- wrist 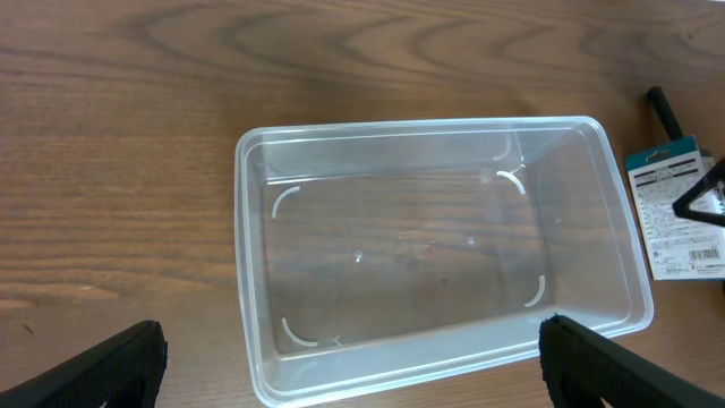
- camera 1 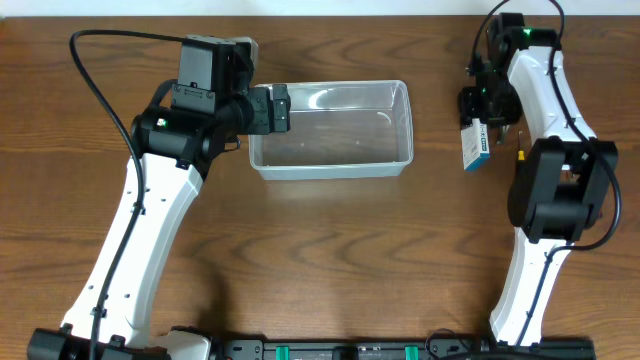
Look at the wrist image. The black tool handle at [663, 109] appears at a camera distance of 464 millimeters.
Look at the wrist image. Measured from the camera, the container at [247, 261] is 236 millimeters away.
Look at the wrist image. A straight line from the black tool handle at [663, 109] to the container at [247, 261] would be 533 millimeters long.
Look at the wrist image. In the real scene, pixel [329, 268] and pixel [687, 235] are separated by 379 millimeters, point to point.
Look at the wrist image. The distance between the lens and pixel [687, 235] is 386 millimeters.
